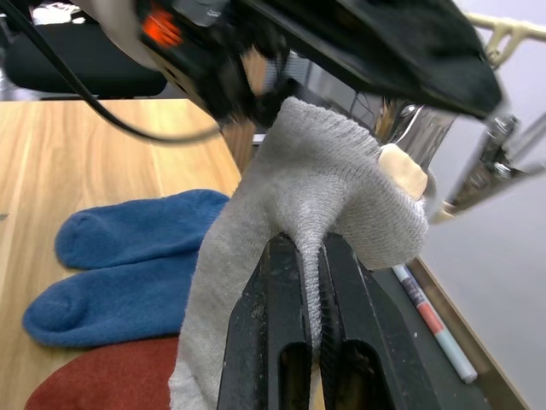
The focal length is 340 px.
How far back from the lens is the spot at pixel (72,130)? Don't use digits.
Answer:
eighteen inches
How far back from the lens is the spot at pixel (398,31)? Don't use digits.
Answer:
three inches
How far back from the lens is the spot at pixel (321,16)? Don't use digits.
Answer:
three inches
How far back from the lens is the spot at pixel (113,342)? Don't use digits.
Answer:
ten inches
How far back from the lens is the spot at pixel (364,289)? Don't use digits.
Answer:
three inches
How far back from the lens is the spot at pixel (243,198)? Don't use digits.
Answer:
five inches
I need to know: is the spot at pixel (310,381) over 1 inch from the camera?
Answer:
yes
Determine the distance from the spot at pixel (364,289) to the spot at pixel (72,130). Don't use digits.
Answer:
nineteen inches
